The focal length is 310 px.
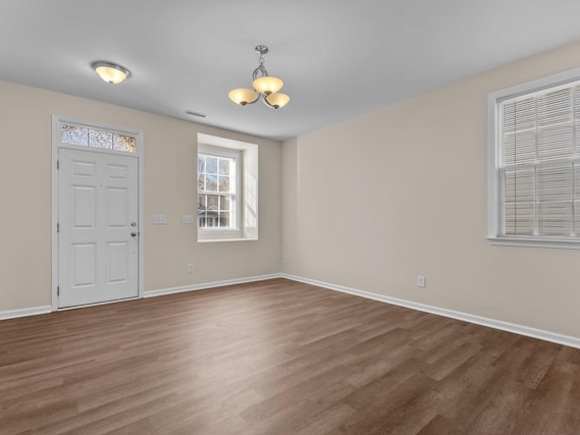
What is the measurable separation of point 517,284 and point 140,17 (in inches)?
163

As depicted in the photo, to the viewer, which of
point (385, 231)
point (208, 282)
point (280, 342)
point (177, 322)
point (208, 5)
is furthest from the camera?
point (208, 282)

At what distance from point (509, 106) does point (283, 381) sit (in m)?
3.44

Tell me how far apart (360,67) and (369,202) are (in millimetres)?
1915

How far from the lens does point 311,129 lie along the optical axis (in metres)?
5.39

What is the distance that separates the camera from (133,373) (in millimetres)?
2252

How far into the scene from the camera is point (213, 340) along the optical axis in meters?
2.88

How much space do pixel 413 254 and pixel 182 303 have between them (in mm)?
3113

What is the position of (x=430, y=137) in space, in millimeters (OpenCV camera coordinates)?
(1726, -988, 3828)

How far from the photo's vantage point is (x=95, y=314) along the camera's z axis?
372cm

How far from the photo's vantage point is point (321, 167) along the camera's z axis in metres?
5.31

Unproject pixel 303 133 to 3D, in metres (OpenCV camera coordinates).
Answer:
(0.24, -1.51, 5.64)

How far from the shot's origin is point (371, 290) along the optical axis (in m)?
4.49

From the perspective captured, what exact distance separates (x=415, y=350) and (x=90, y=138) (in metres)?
4.58

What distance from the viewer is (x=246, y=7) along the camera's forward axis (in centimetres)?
232

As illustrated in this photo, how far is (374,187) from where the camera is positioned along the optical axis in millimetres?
4467

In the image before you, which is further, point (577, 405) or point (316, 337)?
point (316, 337)

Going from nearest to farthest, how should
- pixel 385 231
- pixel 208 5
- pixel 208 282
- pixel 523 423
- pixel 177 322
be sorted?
pixel 523 423, pixel 208 5, pixel 177 322, pixel 385 231, pixel 208 282

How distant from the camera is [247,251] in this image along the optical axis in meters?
5.71

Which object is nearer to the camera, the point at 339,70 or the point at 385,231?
the point at 339,70

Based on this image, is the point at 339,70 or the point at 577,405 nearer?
the point at 577,405

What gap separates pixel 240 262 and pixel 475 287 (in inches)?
144

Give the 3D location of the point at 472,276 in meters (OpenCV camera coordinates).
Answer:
(2.01, 0.65, 3.43)
